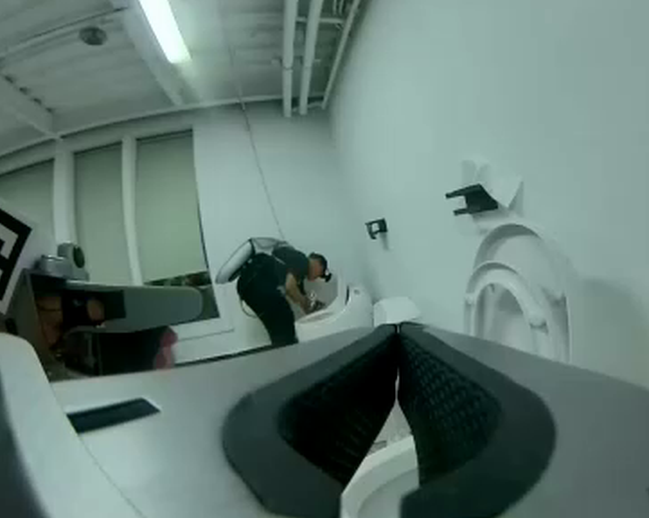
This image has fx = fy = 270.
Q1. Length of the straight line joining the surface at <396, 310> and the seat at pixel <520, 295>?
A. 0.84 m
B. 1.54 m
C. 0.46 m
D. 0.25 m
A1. A.

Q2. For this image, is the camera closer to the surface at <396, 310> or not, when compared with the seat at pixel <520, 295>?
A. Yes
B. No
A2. B.

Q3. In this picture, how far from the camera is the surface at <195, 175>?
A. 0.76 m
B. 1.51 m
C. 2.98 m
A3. C.

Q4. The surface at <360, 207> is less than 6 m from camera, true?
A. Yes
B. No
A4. A.

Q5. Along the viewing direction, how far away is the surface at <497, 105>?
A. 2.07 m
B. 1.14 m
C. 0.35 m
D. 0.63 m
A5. D.

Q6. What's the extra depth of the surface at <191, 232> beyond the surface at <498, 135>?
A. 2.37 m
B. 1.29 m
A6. A.

